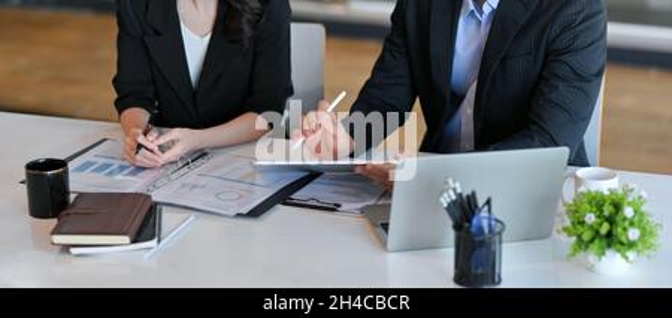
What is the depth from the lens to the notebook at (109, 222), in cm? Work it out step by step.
Edge pixels: (57, 218), (147, 217)
Actual span across the view ≈ 15.9 cm
Span in pixels = sqrt((147 - 57)^2 + (218 - 217)^2) = 90 px
Focal length ≈ 980 px
Distance from the camera = focal length * actual span / span in pixels = 980 * 15.9 / 90 = 173.1 cm
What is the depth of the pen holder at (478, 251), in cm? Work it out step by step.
Edge pixels: (495, 218), (494, 286)
Actual span across the view ≈ 10.7 cm
Span in pixels = sqrt((495 - 494)^2 + (286 - 218)^2) = 68 px
Distance from the camera = focal length * actual span / span in pixels = 980 * 10.7 / 68 = 154.2 cm
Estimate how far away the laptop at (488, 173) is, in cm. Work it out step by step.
Edge pixels: (369, 210), (562, 194)
Actual span across the view ≈ 32.7 cm
Span in pixels = sqrt((562 - 369)^2 + (210 - 194)^2) = 194 px
Distance from the camera = focal length * actual span / span in pixels = 980 * 32.7 / 194 = 165.2 cm
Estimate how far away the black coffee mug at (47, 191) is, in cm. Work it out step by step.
Edge pixels: (47, 157), (47, 219)
Actual span across the view ≈ 11.5 cm
Span in pixels = 219 - 157 = 62 px
Distance from the camera = focal length * actual span / span in pixels = 980 * 11.5 / 62 = 181.8 cm
